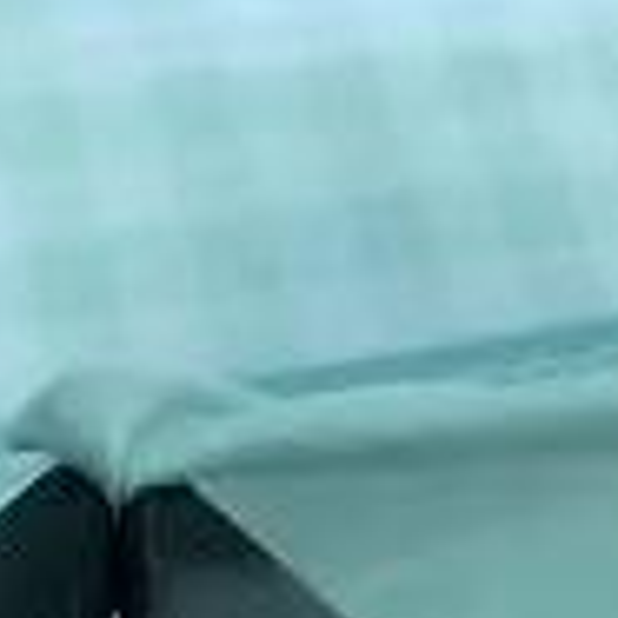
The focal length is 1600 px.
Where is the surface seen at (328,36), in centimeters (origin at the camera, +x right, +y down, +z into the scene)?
(1.0, -13.4, 78.9)

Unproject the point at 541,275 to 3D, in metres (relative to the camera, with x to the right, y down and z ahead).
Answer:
(0.108, -0.016, 0.763)

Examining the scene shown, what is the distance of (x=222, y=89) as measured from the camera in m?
0.759

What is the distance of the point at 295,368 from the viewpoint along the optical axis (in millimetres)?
708

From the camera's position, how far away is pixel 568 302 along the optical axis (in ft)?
2.496

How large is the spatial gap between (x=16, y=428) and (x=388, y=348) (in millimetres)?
174

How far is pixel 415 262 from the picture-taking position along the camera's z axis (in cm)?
74.6

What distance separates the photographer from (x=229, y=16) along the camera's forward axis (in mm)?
779

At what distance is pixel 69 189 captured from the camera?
71.3 centimetres

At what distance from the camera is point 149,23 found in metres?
0.765

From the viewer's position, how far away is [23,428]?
2.159 ft

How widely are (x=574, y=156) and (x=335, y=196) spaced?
5.01 inches

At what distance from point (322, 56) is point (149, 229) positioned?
0.443 feet

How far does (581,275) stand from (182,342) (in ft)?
0.650

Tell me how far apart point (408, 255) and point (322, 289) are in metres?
0.047

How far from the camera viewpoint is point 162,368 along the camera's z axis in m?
0.693

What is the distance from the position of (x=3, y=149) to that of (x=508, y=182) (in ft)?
0.795

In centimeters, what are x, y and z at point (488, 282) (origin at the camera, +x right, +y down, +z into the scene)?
(8.2, -1.2, 75.3)
